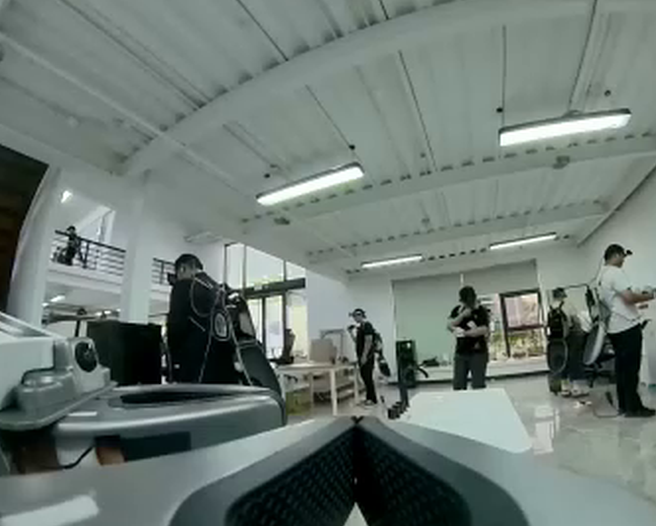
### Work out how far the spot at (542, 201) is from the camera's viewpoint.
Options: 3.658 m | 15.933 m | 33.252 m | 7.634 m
3.658 m

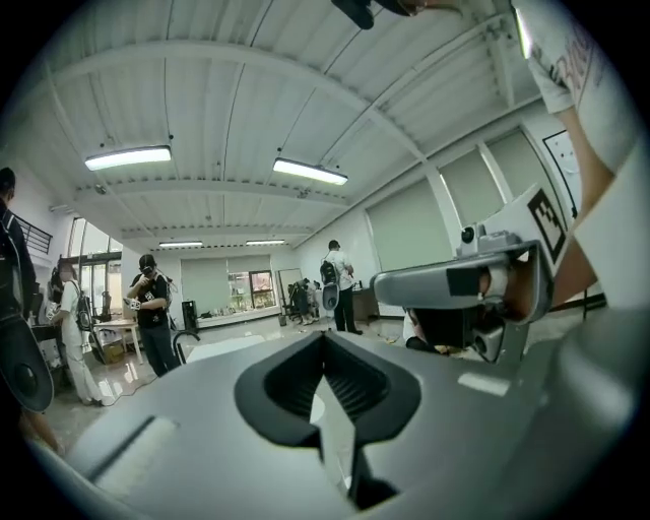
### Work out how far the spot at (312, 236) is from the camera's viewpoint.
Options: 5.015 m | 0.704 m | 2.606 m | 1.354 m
5.015 m

